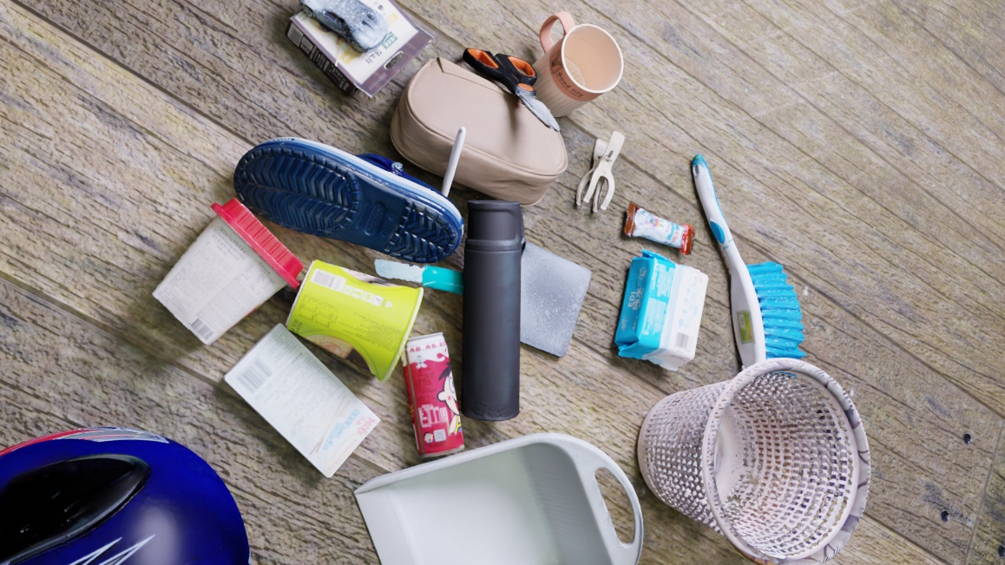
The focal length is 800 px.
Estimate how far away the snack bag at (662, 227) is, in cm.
104.5
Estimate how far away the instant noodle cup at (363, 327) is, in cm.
85.8
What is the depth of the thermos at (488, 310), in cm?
90.3
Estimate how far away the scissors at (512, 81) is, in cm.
90.8
